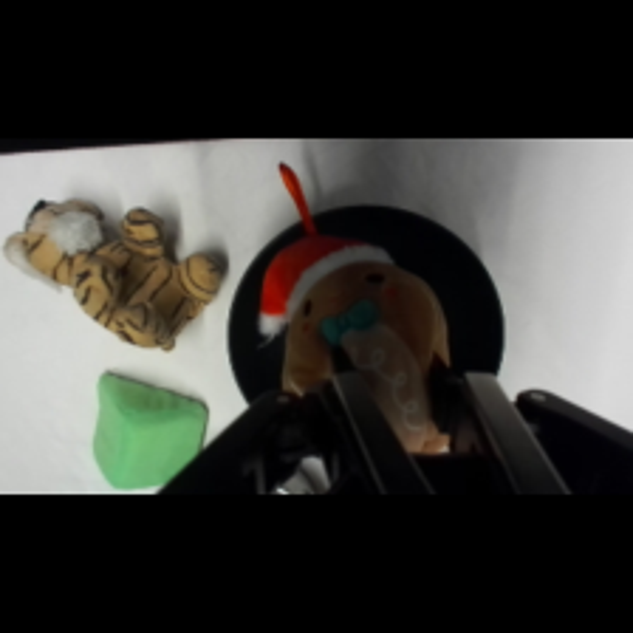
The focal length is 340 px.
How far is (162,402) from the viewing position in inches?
11.42

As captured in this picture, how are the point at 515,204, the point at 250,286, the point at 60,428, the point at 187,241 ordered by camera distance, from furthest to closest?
the point at 60,428
the point at 187,241
the point at 515,204
the point at 250,286

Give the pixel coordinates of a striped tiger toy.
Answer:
[125, 275]

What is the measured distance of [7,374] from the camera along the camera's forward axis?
0.32m

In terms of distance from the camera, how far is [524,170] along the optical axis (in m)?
0.24

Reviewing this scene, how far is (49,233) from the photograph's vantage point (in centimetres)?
22.4

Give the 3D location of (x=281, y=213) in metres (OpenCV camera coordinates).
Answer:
(-0.028, -0.081, 0.257)

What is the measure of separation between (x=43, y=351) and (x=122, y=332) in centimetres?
16.3

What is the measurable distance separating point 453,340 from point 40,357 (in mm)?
352

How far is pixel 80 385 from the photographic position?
0.31 metres

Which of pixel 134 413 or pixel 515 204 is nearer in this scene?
pixel 515 204

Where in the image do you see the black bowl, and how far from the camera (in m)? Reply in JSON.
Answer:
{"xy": [473, 275], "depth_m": 0.209}

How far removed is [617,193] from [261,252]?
0.25 m

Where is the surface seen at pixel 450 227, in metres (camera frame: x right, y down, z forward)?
(0.097, -0.069, 0.250)

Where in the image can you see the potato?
(413, 309)

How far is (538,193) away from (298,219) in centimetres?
17.1

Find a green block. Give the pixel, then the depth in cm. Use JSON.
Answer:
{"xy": [145, 425], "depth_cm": 26.9}

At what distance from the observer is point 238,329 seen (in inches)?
8.98

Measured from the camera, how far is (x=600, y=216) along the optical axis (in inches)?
9.46

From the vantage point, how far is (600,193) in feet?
0.78

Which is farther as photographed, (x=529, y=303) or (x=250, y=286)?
(x=529, y=303)
